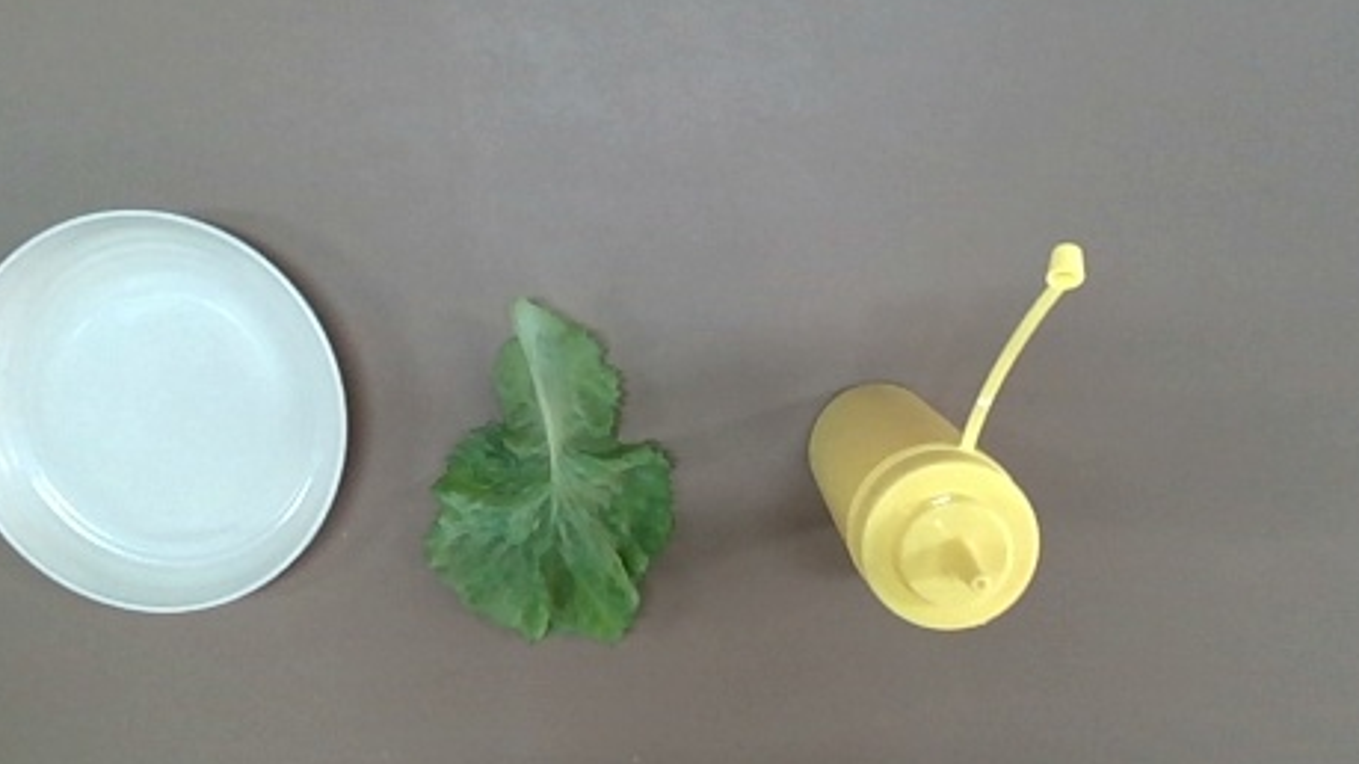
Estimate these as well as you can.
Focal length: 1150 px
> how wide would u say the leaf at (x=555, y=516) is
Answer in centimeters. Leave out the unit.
11.2
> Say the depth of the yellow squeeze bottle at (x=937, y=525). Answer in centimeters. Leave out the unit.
38.7
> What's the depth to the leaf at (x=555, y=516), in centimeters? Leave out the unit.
55.4
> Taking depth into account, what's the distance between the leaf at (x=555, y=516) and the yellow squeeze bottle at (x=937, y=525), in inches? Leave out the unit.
8.5
